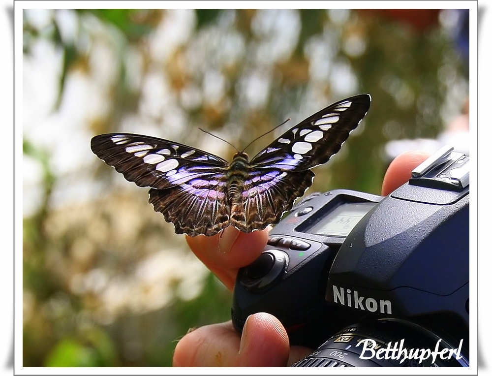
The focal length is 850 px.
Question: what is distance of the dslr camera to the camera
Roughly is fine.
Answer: 0.29 m

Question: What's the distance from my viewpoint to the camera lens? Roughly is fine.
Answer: 0.29 m

